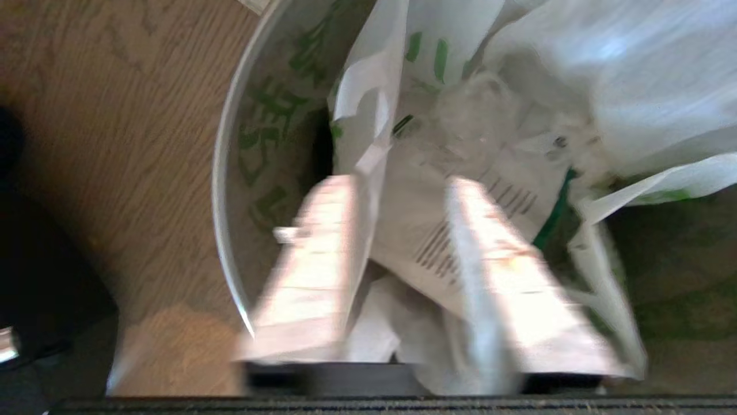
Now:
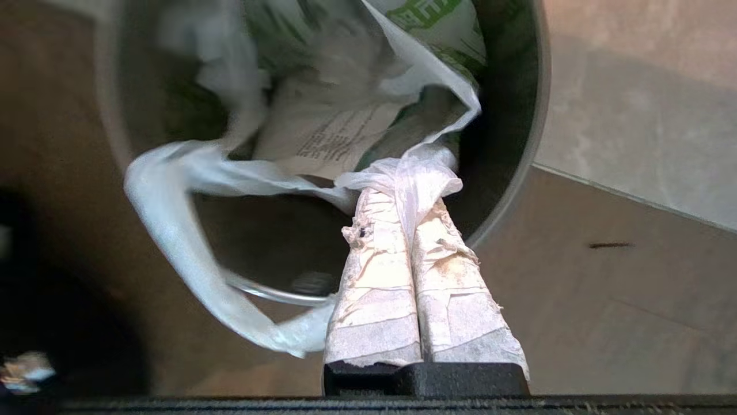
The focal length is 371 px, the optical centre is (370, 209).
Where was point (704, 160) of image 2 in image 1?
out of view
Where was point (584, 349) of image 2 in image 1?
out of view
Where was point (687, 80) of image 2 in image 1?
out of view
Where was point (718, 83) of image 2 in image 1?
out of view
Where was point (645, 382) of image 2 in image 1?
out of view
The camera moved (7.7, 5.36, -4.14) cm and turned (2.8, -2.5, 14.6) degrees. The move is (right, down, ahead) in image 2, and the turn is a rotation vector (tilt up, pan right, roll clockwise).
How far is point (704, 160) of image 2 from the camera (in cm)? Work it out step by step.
In image 1: out of view, so can't triangulate
Depth by eye ≈ 44.9 cm
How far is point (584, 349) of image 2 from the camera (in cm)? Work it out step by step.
In image 1: out of view, so can't triangulate
Depth by eye ≈ 50.4 cm
